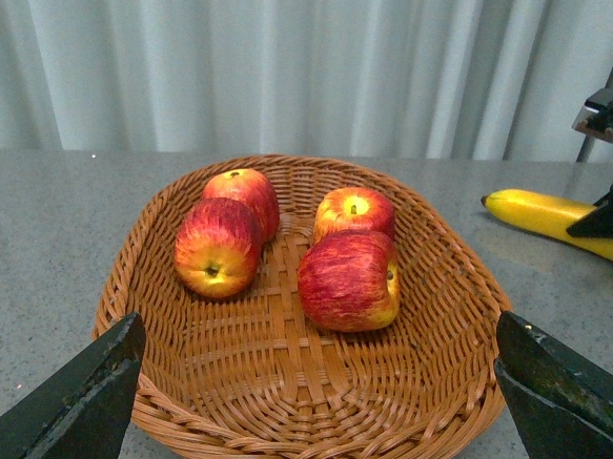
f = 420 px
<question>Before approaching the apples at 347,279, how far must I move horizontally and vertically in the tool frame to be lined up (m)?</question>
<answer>Right 0.035 m, then down 0.084 m</answer>
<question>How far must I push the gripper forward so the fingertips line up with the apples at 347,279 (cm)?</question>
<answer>About 12.8 cm</answer>
